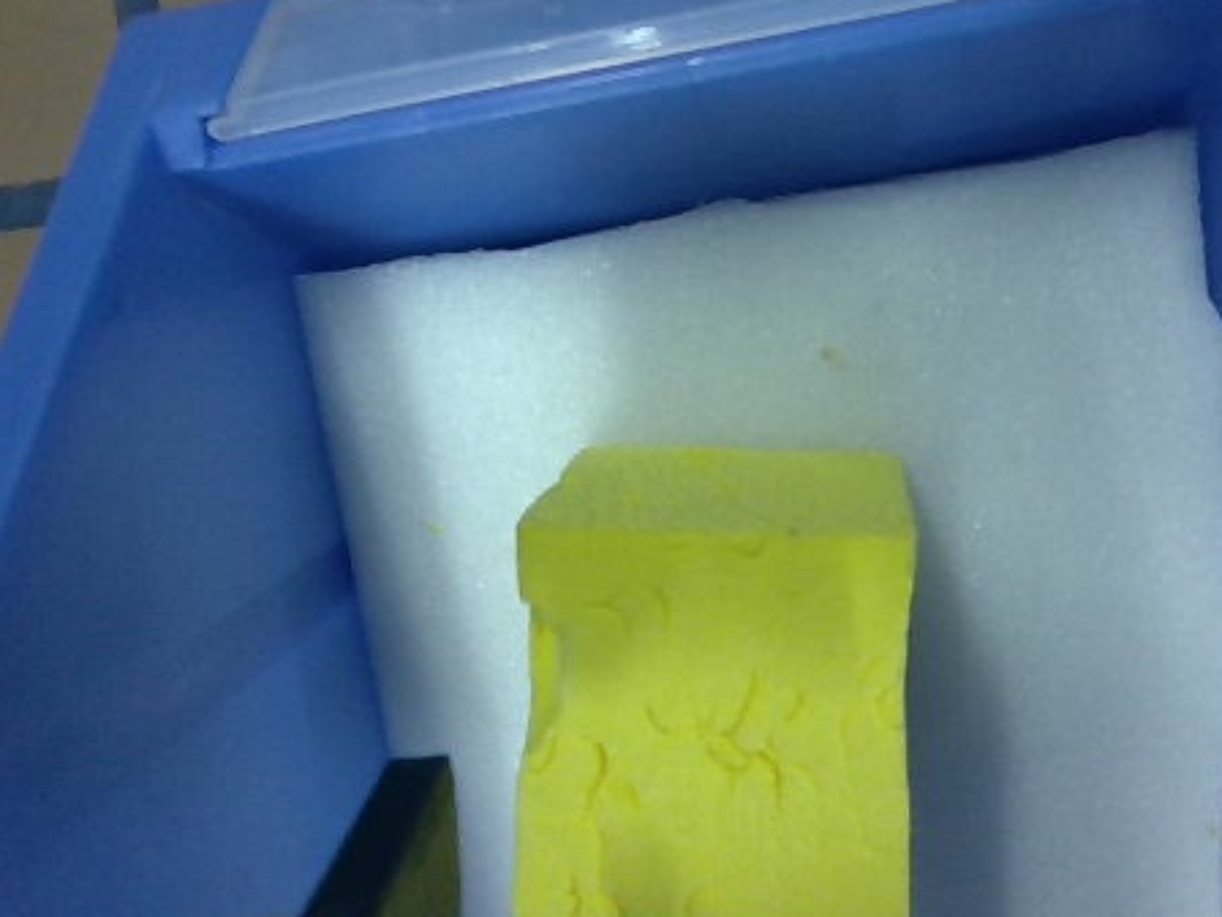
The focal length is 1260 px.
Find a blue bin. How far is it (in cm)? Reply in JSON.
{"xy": [118, 730], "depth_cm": 17.3}
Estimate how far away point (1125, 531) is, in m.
0.229
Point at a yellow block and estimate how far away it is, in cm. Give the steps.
Position in the image: (717, 594)
Edges: (534, 693), (902, 698)
Size in the image = √((902 − 534)² + (698 − 693)²) = 368 px
Actual size ≈ 5.7 cm
Distance = focal length × actual size / size in the image = 1260 × 5.7 / 368 = 19.5 cm
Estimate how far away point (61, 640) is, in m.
0.165
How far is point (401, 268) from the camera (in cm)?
23.8
